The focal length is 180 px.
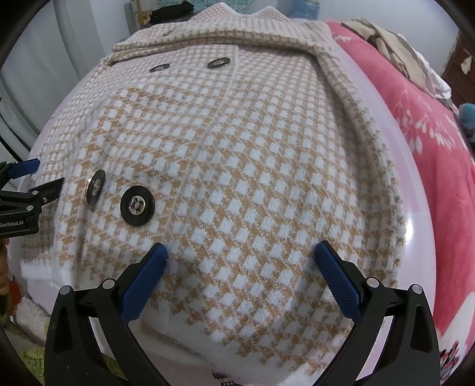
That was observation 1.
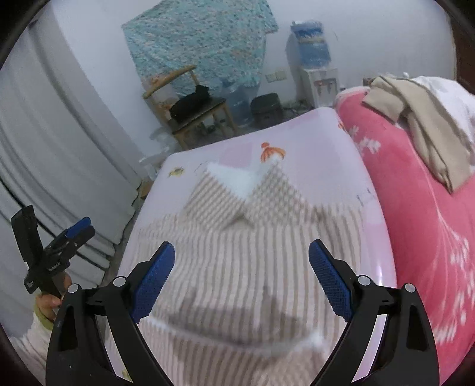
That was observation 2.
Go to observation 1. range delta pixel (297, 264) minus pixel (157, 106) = -0.034 meters.
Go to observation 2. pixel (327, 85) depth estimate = 1.100 meters.
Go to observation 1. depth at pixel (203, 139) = 0.113 meters.
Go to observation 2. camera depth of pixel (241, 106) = 1.417 meters.
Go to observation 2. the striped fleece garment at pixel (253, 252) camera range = 0.219 meters.
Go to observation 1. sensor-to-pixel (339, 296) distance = 0.066 meters.
